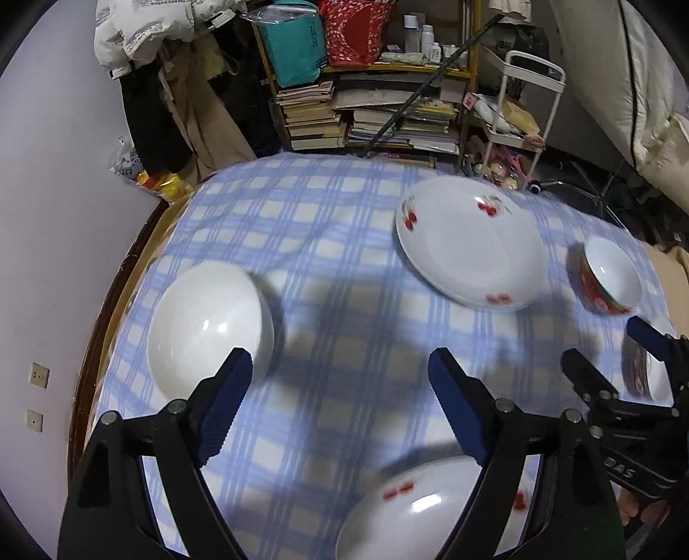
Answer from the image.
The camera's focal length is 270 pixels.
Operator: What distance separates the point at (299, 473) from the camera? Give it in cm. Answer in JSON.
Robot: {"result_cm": 19.1}
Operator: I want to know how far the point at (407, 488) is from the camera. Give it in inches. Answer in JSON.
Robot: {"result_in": 6.4}
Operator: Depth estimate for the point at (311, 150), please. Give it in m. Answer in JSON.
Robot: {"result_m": 0.958}
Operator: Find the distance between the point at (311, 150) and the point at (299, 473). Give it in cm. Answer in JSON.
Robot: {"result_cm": 103.4}
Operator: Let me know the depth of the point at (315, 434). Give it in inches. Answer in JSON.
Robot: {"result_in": 8.2}
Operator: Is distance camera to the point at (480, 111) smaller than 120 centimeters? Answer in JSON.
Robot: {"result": true}
